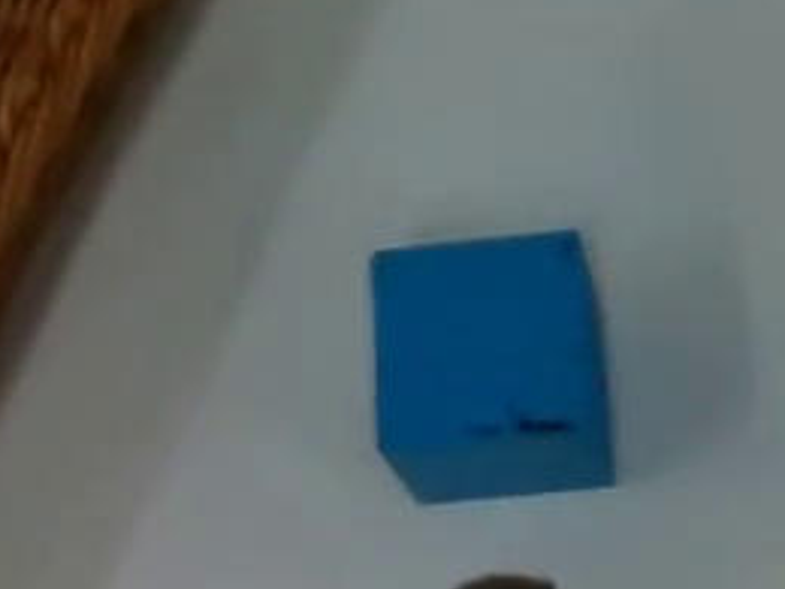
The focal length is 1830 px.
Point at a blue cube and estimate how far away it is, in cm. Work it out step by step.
Location: (490, 351)
Edges: (476, 243), (500, 492)
Size in the image = sqrt((500 - 476)**2 + (492 - 243)**2) = 250 px
True size ~ 6.0 cm
Distance = focal length * true size / size in the image = 1830 * 6.0 / 250 = 43.9 cm
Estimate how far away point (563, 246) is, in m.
0.426
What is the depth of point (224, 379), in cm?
47.0
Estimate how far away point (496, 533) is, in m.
0.447
